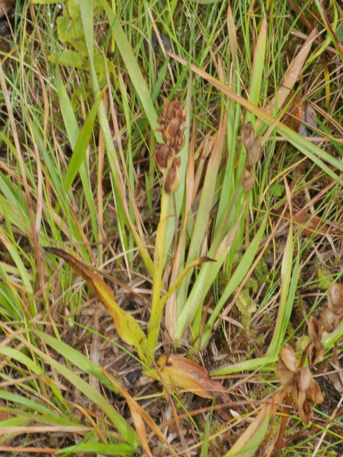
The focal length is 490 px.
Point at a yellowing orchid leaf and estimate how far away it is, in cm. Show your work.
Pixel: (108, 302)
Edges: (56, 248), (145, 351)
Span in the image = sqrt((145 - 56)^2 + (351 - 248)^2) = 136 px
Real span: about 4.8 cm
Distance = focal length * real span / span in the image = 490 * 4.8 / 136 = 17.3 cm
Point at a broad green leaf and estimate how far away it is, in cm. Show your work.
Pixel: (73, 143)
Edges: (57, 65), (97, 241)
Span in the image = sqrt((97 - 57)^2 + (241 - 65)^2) = 180 px
Real span: about 7.1 cm
Distance = focal length * real span / span in the image = 490 * 7.1 / 180 = 19.3 cm
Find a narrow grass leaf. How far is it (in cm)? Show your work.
Pixel: (283, 288)
Edges: (275, 354), (285, 178)
Span in the image = sqrt((285 - 275)^2 + (354 - 178)^2) = 176 px
Real span: about 6.7 cm
Distance = focal length * real span / span in the image = 490 * 6.7 / 176 = 18.7 cm
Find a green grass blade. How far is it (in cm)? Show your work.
Pixel: (234, 280)
Edges: (200, 346), (267, 214)
Span in the image = sqrt((267 - 200)^2 + (346 - 214)^2) = 148 px
Real span: about 5.7 cm
Distance = focal length * real span / span in the image = 490 * 5.7 / 148 = 18.9 cm
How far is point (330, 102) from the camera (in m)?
0.218
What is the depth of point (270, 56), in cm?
20.8
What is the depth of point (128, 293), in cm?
19.6
